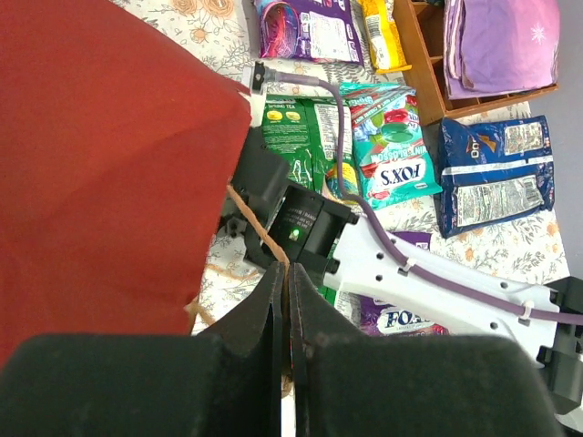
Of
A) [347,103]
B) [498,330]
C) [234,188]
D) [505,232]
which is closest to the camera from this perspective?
[234,188]

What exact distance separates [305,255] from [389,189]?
25.0cm

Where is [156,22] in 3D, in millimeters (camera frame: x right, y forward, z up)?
(-154, 393, 226)

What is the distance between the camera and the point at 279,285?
11.4cm

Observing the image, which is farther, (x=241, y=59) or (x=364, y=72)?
(x=364, y=72)

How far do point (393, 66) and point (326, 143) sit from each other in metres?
0.189

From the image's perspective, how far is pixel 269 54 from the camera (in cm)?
43.6

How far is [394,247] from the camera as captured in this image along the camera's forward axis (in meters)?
0.291

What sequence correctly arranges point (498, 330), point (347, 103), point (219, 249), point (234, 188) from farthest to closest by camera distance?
point (347, 103), point (219, 249), point (498, 330), point (234, 188)

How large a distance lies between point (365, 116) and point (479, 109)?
234mm

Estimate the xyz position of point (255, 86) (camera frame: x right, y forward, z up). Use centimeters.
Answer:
(-3.8, 34.9, 13.6)

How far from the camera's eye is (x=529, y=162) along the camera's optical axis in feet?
2.158

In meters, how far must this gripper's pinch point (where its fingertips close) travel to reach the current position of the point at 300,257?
0.143

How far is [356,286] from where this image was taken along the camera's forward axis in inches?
11.42

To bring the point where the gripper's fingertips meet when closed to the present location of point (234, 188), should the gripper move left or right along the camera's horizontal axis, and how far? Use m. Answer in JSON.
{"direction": "left", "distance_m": 0.035}

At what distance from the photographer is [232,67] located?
428 mm

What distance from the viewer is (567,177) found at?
715 millimetres

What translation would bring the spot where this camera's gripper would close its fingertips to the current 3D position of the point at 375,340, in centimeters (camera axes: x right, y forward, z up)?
(1.2, -11.5, 0.7)

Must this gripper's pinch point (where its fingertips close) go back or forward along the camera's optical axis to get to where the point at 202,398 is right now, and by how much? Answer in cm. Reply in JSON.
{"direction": "back", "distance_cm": 11.7}

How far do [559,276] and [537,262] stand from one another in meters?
0.074

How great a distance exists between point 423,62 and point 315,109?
0.205 metres

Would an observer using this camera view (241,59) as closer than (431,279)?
No

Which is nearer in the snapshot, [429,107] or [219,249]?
[219,249]

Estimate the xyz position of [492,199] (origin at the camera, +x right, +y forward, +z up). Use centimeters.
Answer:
(32.2, 57.0, 3.8)

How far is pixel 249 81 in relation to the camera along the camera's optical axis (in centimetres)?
35.4

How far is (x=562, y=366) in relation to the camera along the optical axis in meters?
0.254

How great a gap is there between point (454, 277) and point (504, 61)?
1.484 ft
